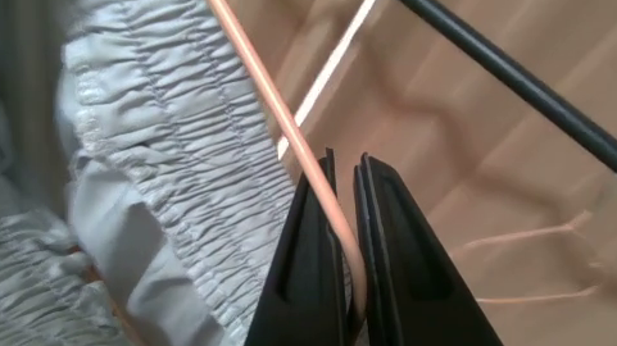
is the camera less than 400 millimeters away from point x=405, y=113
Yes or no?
No.
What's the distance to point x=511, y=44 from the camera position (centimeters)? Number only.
56.5
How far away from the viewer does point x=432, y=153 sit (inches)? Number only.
27.1
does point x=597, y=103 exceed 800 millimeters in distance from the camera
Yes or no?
No.
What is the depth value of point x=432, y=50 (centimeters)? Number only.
61.6
